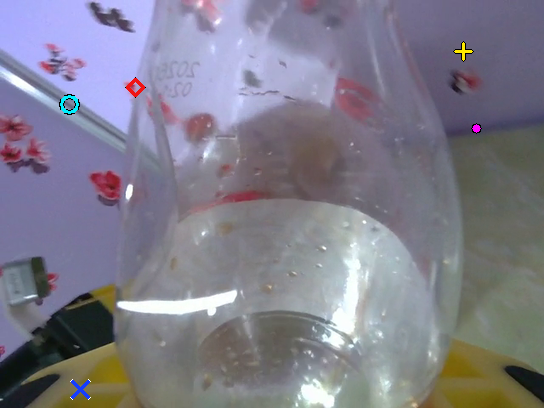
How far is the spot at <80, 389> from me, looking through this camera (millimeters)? 59 mm.
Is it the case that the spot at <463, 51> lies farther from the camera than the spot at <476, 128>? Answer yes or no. No.
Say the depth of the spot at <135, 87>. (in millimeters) 659 mm.
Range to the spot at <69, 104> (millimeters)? 750 mm.
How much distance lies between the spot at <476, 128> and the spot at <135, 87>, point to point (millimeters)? 626 mm.
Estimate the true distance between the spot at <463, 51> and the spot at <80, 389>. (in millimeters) 508 mm.
